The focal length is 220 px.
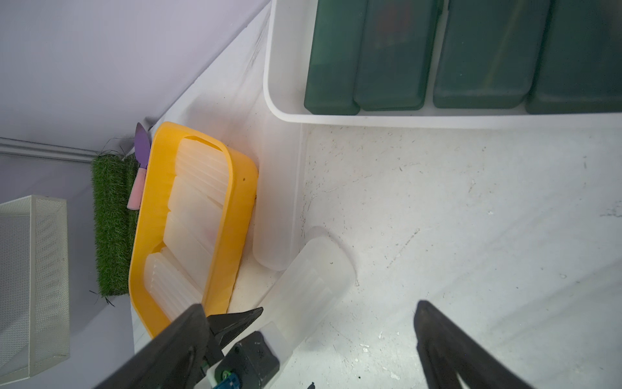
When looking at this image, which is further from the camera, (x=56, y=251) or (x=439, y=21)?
(x=56, y=251)

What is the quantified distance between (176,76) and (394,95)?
494 millimetres

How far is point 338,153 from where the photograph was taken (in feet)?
0.939

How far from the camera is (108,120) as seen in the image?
0.567m

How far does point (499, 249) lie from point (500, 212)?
31mm

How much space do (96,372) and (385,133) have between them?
33.88 inches

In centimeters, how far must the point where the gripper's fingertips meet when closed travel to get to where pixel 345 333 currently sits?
21.8

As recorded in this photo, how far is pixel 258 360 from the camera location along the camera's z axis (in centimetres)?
16.7

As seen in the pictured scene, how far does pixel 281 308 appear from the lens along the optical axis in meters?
0.328

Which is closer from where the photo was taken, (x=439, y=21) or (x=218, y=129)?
(x=439, y=21)

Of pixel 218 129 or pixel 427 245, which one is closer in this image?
pixel 427 245

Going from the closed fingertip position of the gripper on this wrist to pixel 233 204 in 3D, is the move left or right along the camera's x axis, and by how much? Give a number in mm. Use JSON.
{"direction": "left", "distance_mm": 105}

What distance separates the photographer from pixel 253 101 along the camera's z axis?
376mm

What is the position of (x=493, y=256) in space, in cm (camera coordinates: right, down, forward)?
(17.0, 5.7, 19.9)

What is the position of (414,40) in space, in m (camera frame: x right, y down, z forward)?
(0.105, -0.135, 0.211)

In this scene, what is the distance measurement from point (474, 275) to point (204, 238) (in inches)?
15.97

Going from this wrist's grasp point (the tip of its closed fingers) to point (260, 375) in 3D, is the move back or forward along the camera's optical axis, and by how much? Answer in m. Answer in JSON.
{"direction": "forward", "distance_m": 0.067}

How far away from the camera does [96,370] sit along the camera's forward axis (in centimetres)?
55.9

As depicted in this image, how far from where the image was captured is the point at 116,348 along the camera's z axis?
1.952ft

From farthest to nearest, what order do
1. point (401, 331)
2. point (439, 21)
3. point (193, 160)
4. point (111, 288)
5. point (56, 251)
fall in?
point (111, 288)
point (56, 251)
point (193, 160)
point (401, 331)
point (439, 21)

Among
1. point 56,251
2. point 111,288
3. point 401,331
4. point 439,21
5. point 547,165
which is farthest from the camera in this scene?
point 111,288

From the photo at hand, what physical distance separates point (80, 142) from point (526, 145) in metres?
0.948

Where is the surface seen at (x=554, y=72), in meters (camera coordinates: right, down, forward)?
(0.184, -0.081, 0.161)

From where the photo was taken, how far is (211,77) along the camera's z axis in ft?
1.457

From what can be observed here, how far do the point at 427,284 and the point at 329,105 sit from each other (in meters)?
0.214

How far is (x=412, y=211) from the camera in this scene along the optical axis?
0.775ft

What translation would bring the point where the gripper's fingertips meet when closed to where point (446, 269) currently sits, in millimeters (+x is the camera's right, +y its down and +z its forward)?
(139, 24, 123)
